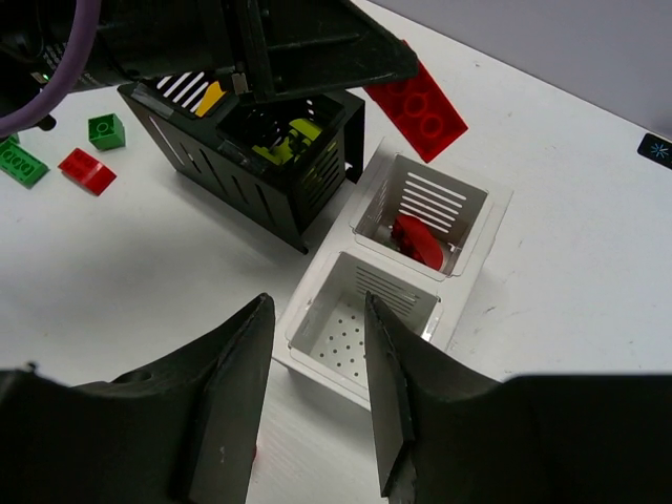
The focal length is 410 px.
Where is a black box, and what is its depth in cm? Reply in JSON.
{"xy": [263, 184], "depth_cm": 32.2}
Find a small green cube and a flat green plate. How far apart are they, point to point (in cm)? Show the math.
Small green cube: pixel (105, 130), depth ≈ 47.2 cm
Flat green plate: pixel (21, 165), depth ≈ 47.1 cm
Offset in the image plane ≈ 10.6 cm
Depth offset = 47.2 − 47.1 = 0.1 cm
Straight-line distance = √(offset in the image plane² + depth offset²) = √(10.6² + 0.1²) = 10.6 cm
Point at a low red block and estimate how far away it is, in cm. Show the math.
Location: (86, 170)
Edge pixels: (67, 157), (107, 186)
Span in the image = √((107 − 67)² + (186 − 157)²) = 49 px
True span ≈ 5.5 cm
Depth = focal length × true span / span in the image = 410 × 5.5 / 49 = 46.0 cm
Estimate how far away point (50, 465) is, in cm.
3.9
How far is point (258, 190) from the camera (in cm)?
34.6
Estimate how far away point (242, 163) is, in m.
0.321
